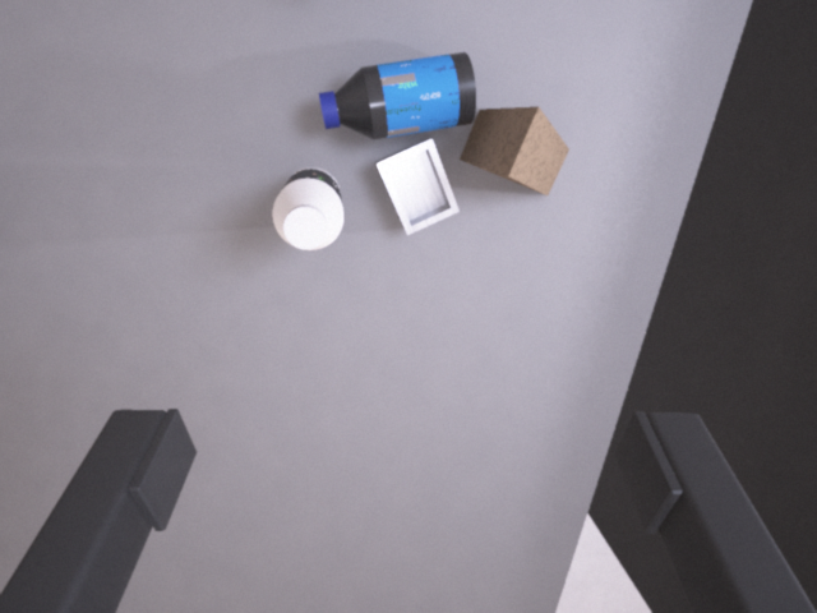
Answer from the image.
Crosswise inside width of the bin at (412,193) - 4.3 cm
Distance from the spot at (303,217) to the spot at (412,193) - 17.4 cm
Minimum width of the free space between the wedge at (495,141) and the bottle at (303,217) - 12.4 cm
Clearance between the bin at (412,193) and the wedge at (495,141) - 2.3 cm
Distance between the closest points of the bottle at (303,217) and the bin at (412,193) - 4.2 cm
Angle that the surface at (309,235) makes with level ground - 0°
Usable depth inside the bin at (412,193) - 2.3 cm
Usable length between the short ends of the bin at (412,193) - 6.1 cm
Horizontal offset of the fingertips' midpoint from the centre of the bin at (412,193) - 6.6 cm
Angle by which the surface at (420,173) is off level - 0°
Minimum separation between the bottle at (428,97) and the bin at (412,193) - 0.7 cm
